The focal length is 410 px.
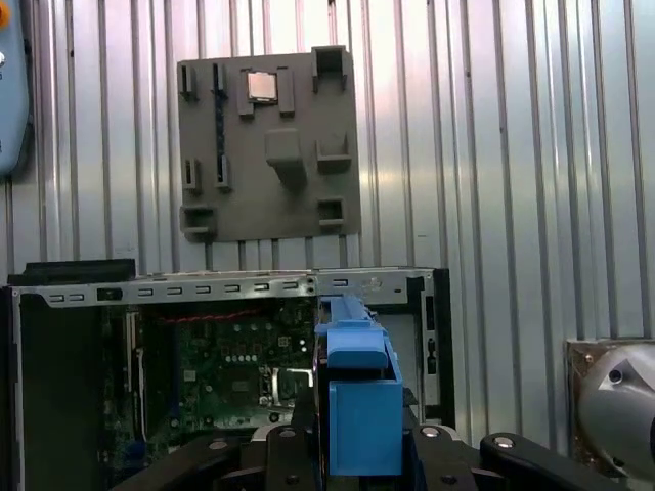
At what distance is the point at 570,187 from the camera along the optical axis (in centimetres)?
48.5

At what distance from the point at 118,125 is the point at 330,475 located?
0.50 m

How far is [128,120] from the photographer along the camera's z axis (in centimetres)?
48.7

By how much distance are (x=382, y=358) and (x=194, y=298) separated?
220 millimetres

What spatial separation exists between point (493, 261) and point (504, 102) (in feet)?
0.63

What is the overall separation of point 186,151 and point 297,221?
0.507 ft

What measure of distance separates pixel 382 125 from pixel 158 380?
37.9 cm

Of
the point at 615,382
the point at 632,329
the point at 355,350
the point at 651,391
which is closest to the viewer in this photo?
the point at 355,350

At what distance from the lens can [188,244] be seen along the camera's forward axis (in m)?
0.48

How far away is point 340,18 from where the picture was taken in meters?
0.49

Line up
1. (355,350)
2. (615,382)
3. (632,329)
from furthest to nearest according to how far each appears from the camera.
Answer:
(632,329), (615,382), (355,350)

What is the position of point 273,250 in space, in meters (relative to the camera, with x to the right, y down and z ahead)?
(-0.061, 0.000, 0.482)

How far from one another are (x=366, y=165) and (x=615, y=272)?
1.067 feet

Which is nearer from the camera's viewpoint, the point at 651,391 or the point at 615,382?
the point at 651,391

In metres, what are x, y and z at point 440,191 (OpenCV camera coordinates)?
(0.139, -0.070, 0.487)

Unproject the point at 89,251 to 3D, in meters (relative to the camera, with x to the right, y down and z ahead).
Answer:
(-0.282, 0.001, 0.483)

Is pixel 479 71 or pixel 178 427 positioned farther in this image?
pixel 479 71

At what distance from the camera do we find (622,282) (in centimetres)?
48.2

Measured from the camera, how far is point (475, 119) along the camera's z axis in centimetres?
48.7

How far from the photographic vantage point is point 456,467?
0.316 feet

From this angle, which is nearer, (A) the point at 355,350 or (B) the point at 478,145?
(A) the point at 355,350

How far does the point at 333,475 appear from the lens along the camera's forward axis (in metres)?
0.11

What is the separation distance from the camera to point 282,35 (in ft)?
1.61
